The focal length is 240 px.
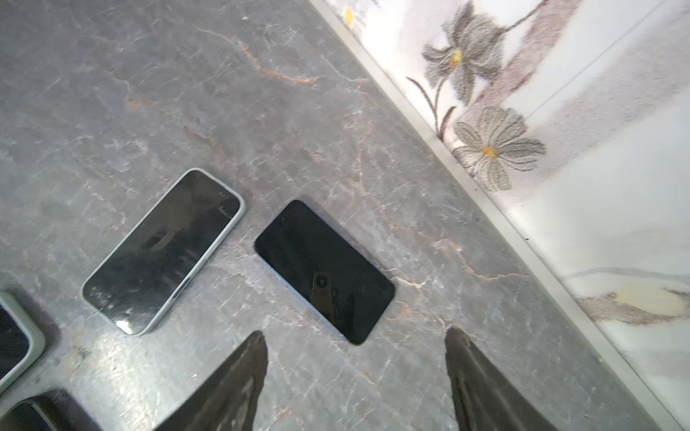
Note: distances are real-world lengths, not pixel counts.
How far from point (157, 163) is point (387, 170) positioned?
265mm

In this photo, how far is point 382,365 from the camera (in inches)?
9.52

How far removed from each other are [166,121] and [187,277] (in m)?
0.178

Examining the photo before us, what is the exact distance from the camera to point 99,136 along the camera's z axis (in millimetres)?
274

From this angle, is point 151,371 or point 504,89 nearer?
point 151,371

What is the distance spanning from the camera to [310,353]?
0.778 ft

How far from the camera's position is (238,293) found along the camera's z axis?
24.5 centimetres

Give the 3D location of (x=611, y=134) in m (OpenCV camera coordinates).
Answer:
(0.216, -0.057, 0.205)

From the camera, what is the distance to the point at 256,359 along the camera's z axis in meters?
0.089

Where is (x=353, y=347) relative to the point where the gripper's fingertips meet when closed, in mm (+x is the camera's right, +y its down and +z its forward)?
(1, 81, 149)

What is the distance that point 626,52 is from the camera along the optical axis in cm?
17.6

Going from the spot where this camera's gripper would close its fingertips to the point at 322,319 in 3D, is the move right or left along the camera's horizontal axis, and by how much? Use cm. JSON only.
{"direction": "left", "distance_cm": 3.1}

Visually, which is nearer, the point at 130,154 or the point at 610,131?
the point at 610,131

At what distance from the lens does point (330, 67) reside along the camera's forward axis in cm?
34.0

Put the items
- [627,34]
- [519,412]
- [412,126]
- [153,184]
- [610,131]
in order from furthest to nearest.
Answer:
[412,126] → [153,184] → [610,131] → [627,34] → [519,412]

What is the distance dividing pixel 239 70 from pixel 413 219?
0.289 m

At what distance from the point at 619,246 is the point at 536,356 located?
135 millimetres

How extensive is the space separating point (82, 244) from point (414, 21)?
1.398 feet

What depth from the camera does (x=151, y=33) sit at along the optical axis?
0.322m

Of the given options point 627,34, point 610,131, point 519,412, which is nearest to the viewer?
point 519,412

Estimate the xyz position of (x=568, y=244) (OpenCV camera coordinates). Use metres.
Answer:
(0.249, 0.041, 0.283)

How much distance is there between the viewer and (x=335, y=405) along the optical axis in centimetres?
22.7

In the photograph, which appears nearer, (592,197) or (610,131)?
(610,131)

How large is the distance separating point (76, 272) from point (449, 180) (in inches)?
15.97

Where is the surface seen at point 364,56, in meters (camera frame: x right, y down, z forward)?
(0.016, -0.210, 0.365)

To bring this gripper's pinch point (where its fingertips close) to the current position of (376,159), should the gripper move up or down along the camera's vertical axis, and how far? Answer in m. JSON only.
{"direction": "up", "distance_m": 0.106}

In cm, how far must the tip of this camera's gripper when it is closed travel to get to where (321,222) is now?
17.8
